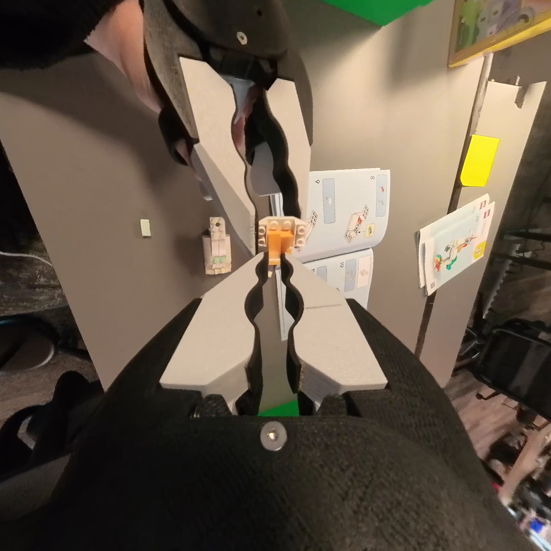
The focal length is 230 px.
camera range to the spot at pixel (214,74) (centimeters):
12.0
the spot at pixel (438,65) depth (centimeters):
31.6
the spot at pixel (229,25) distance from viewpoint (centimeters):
12.1
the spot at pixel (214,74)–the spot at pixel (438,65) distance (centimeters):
37.0
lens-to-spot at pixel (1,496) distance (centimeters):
36.0
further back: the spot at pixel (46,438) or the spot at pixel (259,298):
spot at pixel (46,438)
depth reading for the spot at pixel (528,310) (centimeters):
261.1
